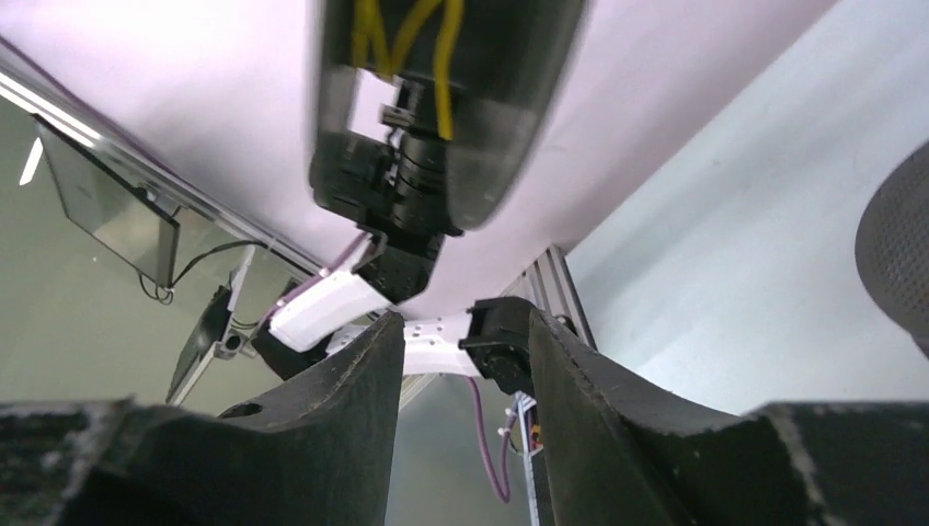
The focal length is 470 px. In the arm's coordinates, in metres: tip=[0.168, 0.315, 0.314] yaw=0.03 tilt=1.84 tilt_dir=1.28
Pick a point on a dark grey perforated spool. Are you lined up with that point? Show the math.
Dark grey perforated spool: pixel (892, 243)
Spot straight below the gripper: below the image
Gap right in the image ≈ 0.145 m
Gap up in the image ≈ 0.141 m
Image right, in the arm's axes = (cos(yaw), sin(yaw)) = (cos(0.03), sin(0.03)) = (1.000, 0.030)
Image up, in the arm's axes = (-sin(yaw), cos(yaw)) = (-0.030, 1.000)
Move = gap right × image right + gap up × image up = 0.145 × (1.000, 0.030) + 0.141 × (-0.030, 1.000) = (0.141, 0.145) m
New position = tip + move = (0.168, 0.315) + (0.141, 0.145) = (0.309, 0.460) m
Distance to move = √(0.141² + 0.145²) = 0.202 m
Lined up (within 0.02 m)? 0.202 ≥ 0.02, so no
